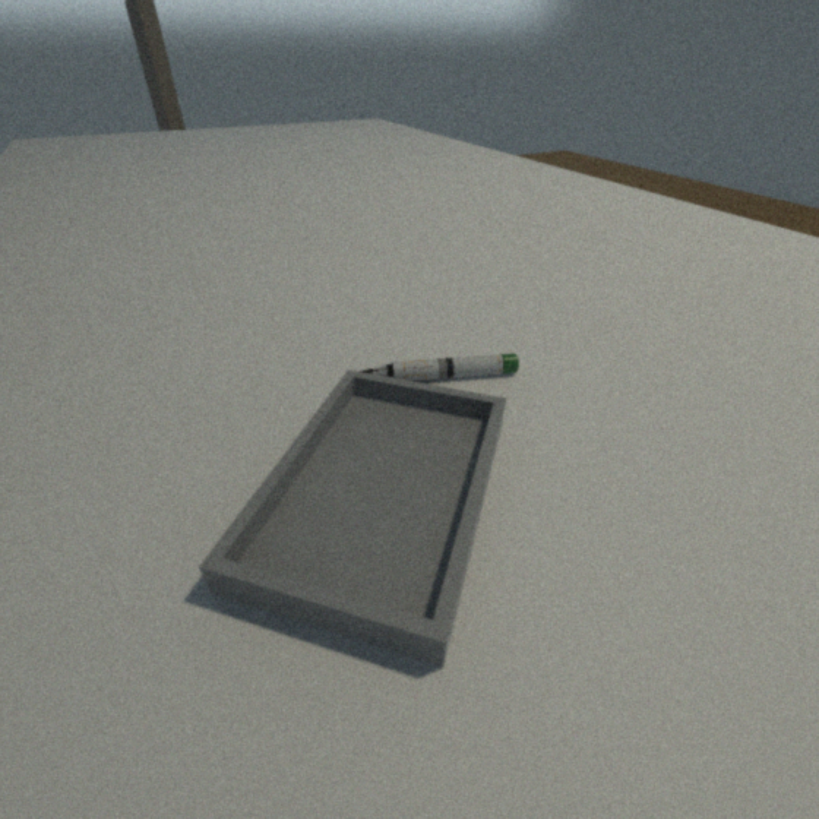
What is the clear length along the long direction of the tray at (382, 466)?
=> 12.4 centimeters
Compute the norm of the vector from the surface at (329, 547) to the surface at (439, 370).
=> 13.6 centimeters
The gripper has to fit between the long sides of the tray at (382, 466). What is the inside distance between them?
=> 7.9 centimeters
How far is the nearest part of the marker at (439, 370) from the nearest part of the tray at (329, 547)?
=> 1.0 centimeters
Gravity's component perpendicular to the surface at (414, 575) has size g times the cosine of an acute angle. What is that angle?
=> 0 deg
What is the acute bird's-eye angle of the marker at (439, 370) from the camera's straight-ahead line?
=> 81 deg
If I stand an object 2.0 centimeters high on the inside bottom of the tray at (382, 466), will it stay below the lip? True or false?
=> false
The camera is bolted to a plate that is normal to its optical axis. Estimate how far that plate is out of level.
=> 52 deg
